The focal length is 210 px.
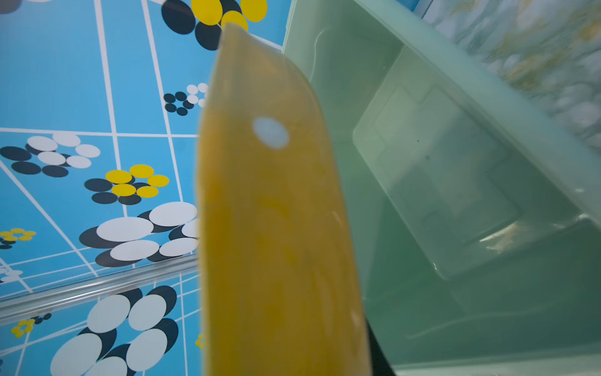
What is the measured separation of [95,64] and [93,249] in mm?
407

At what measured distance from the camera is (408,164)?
1.115 ft

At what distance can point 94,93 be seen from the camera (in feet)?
0.870

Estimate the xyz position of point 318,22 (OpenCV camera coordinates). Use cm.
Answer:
(0.1, -20.4, 28.5)

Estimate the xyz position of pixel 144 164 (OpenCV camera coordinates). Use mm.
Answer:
(-301, -29, 365)

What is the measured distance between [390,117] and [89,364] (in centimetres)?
79.3

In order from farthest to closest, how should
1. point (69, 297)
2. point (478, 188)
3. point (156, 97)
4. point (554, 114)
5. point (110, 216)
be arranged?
point (69, 297) > point (110, 216) > point (156, 97) > point (478, 188) > point (554, 114)

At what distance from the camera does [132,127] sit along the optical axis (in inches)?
12.31

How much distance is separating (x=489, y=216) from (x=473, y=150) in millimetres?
80

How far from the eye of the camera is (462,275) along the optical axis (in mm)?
296

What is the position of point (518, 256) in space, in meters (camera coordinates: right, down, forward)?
(0.234, 0.081, 0.245)

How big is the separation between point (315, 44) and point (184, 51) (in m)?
0.176

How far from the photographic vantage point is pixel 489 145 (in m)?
0.256

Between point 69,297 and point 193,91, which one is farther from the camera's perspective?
point 69,297

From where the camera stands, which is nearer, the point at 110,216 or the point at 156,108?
the point at 156,108

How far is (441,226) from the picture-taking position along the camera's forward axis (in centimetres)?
31.3

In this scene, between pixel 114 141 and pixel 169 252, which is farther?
pixel 169 252

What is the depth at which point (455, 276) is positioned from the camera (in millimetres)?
304

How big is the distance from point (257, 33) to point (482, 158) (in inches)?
13.04

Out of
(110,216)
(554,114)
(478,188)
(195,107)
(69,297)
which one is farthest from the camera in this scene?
(69,297)

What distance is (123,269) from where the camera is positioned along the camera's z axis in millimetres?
549

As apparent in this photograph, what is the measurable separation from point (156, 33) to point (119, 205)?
1.061 feet

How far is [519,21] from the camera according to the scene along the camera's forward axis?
22.8cm
